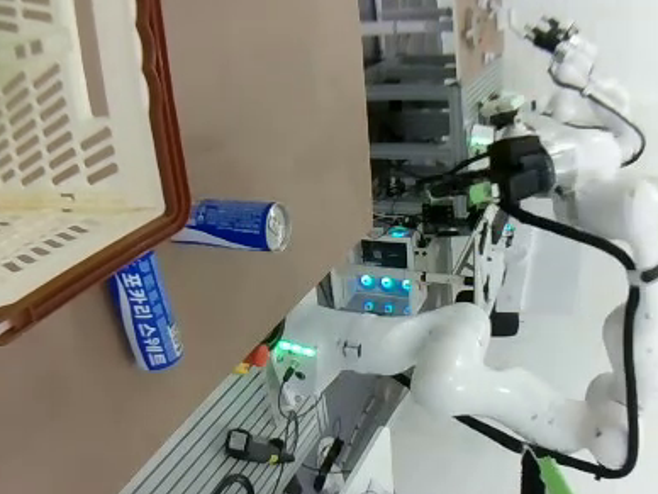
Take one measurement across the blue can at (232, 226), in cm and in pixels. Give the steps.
Actual size ≈ 4.8 cm
Endpoints: (231, 246), (234, 201)
Size in pixels = √((234 - 231)² + (246 - 201)²) = 45 px
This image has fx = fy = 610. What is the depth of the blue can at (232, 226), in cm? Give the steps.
Distance from the camera = focal length · actual size / size in pixels = 610 · 4.8 / 45 = 65.1 cm
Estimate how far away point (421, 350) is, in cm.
110.5
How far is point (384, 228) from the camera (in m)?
3.105
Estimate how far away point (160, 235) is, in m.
0.347
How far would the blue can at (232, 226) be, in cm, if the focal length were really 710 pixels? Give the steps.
Distance from the camera = focal length · actual size / size in pixels = 710 · 4.8 / 45 = 75.7 cm
